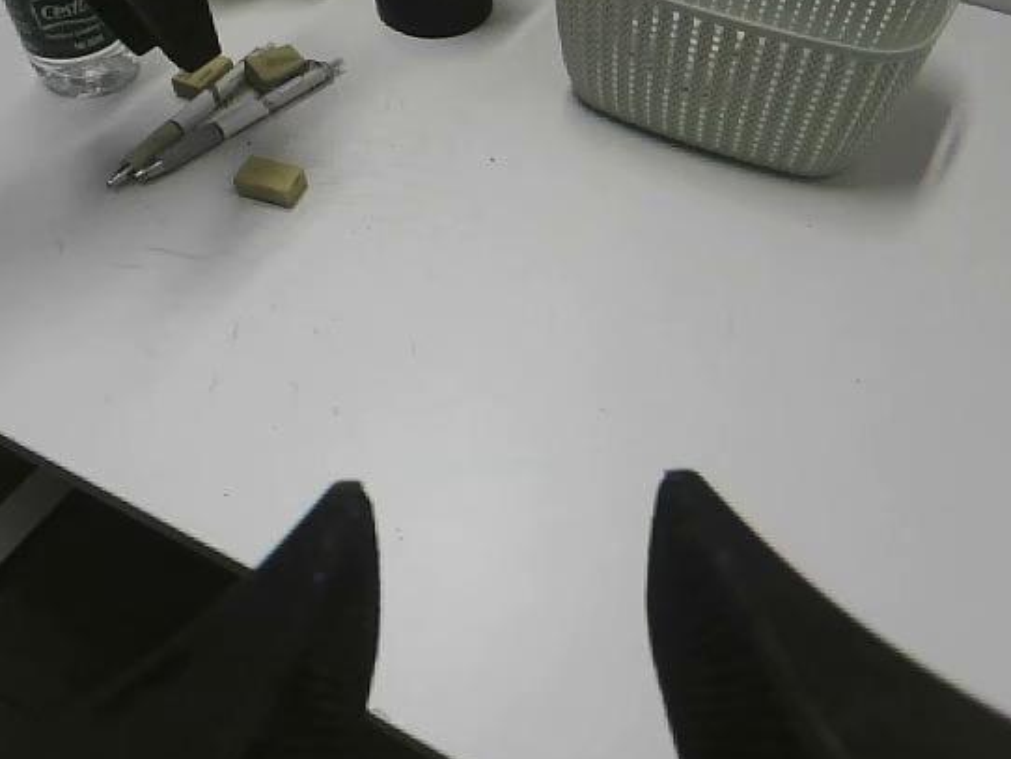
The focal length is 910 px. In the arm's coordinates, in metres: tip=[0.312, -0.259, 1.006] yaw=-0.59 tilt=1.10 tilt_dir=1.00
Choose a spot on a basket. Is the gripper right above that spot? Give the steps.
Basket: pixel (765, 40)
Where the gripper would land: below the image
Gap right in the image: about 0.122 m
Gap up in the image: about 0.341 m
Image right, in the arm's axes = (cos(yaw), sin(yaw)) = (cos(-0.59), sin(-0.59)) = (0.831, -0.556)
Image up, in the arm's axes = (-sin(yaw), cos(yaw)) = (0.556, 0.831)
Move = gap right * image right + gap up * image up = 0.122 * (0.831, -0.556) + 0.341 * (0.556, 0.831) = (0.291, 0.216) m
Goal = tip + move = (0.312, -0.259) + (0.291, 0.216) = (0.603, -0.043) m
Length of the move = sqrt(0.291^2 + 0.216^2) = 0.362 m
Lined up (within 0.02 m)? 0.362 >= 0.02, so no
